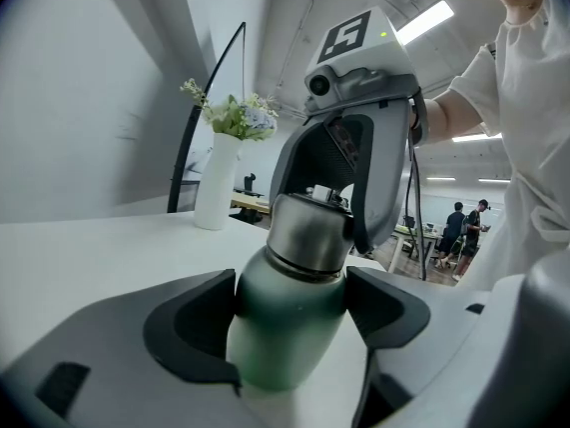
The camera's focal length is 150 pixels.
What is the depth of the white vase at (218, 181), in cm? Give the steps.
True size: about 8.3 cm
Opposite edges: (200, 178), (233, 185)
Size in the image = sqrt((233 - 200)^2 + (185 - 178)^2) = 34 px
Depth = focal length * true size / size in the image = 150 * 8.3 / 34 = 36.6 cm
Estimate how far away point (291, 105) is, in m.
3.912
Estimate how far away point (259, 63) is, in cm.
231.8
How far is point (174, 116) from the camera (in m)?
0.732
